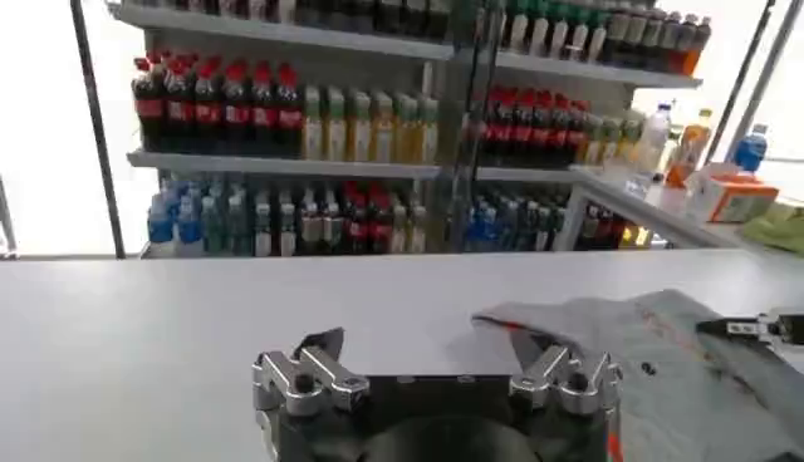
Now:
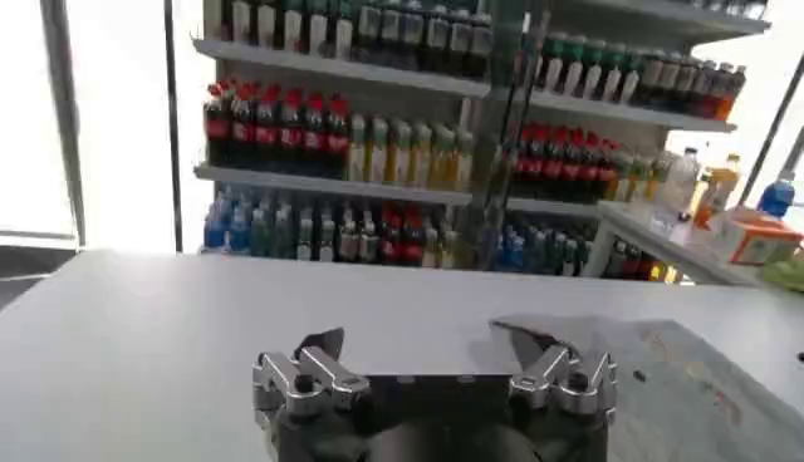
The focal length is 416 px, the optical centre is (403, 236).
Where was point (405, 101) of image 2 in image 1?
[361, 69]
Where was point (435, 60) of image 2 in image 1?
[392, 21]
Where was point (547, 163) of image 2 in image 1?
[516, 129]
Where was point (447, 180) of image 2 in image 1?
[413, 152]
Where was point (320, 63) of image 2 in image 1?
[264, 28]
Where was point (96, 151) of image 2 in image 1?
[14, 141]
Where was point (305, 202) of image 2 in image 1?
[260, 186]
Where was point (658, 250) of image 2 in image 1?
[634, 213]
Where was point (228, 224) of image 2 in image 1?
[175, 215]
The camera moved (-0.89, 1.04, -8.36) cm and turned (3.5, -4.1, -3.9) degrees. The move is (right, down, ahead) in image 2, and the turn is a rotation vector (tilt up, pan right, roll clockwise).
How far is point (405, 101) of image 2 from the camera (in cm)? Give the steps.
Same point in image 1: (361, 69)
Lens distortion: small
Without the rotation = (361, 69) rotated by (-3.5, 4.1, 3.9) degrees = (402, 97)
Parallax in y = 97 - 101 = -4 px, too small to triangulate
Depth ≈ 162.0 cm
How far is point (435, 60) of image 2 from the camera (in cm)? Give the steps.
Same point in image 1: (392, 21)
Lens distortion: small
Without the rotation = (392, 21) rotated by (-3.5, 4.1, 3.9) degrees = (435, 53)
Parallax in y = 53 - 60 = -7 px, too small to triangulate
Depth ≈ 131.3 cm
